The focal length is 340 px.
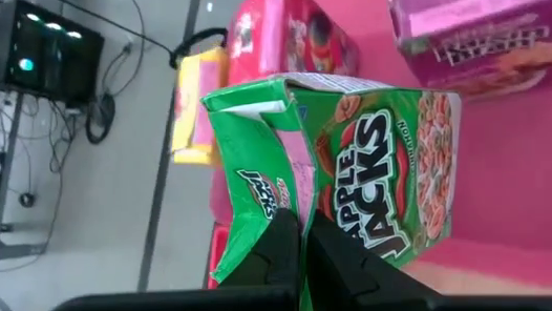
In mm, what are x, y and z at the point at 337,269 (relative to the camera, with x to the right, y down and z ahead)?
(12, 23, 69)

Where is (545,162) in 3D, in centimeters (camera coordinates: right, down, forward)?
(17.3, 0.4, 22.0)

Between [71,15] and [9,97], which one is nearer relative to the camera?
[9,97]

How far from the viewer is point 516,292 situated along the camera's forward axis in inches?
8.62

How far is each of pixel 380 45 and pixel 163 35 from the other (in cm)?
173.5

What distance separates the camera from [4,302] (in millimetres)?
2485

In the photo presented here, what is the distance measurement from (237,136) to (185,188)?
1.53 metres

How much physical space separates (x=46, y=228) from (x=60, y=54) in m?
1.17

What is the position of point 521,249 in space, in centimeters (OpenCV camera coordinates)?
(15.9, 6.1, 22.1)

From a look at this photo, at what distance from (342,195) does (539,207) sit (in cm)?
18.5

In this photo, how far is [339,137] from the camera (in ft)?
0.34

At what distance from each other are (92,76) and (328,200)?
236.8cm

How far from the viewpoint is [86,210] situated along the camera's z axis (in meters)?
2.01

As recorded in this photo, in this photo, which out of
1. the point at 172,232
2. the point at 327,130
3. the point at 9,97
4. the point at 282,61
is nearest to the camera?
the point at 327,130

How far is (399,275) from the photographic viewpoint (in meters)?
0.06

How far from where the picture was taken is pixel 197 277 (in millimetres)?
1474

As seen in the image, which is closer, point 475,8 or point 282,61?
point 475,8

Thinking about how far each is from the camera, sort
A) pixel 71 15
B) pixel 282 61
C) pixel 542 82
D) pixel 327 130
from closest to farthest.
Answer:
pixel 327 130
pixel 282 61
pixel 542 82
pixel 71 15

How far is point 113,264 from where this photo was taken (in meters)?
1.82

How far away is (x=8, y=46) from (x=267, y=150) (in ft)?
7.32

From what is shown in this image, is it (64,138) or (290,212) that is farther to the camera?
(64,138)

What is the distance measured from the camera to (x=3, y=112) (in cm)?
206.1

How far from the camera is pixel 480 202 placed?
0.769 feet
